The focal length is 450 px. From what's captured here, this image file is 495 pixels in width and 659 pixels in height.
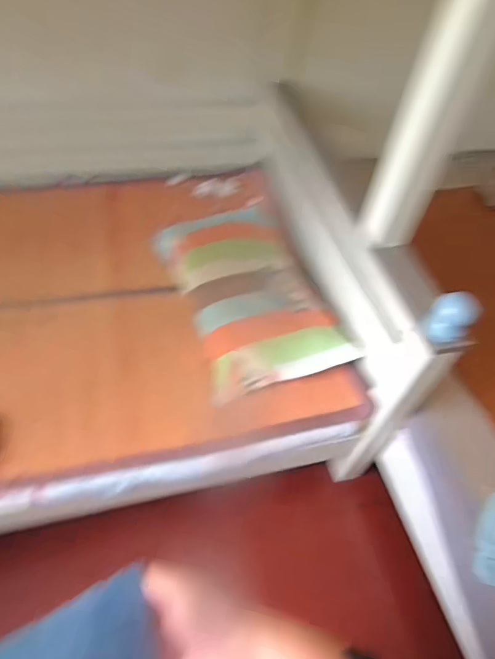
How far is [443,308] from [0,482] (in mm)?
1032

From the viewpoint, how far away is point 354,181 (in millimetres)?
1595

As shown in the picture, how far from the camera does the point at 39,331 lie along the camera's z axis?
1.288 meters

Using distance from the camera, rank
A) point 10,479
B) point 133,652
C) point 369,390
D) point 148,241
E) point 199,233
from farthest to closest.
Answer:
point 148,241, point 199,233, point 369,390, point 10,479, point 133,652

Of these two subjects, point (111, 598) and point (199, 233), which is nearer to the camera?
point (111, 598)

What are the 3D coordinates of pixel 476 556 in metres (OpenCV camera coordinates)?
(0.518, 0.514, 1.015)

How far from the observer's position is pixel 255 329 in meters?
1.327

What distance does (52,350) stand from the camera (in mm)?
1233

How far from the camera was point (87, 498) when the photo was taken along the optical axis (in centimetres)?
107.7

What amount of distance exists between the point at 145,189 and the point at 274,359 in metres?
0.937

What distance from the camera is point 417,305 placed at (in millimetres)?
975

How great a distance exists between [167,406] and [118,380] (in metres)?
0.151

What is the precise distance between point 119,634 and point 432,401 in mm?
1030

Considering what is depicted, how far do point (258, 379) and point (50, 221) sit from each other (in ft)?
3.654

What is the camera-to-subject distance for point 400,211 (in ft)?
3.227

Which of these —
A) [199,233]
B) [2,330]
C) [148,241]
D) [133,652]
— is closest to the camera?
[133,652]

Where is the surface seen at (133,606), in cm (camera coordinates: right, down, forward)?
(-8.6, 20.9, 33.8)

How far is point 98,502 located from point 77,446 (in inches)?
5.96

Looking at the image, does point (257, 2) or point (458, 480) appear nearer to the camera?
point (458, 480)

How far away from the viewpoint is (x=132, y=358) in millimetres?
1260

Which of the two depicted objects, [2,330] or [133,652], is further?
[2,330]

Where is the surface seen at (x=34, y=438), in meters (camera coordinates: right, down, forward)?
(-0.521, 0.268, 1.099)

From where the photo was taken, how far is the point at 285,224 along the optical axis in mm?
1502
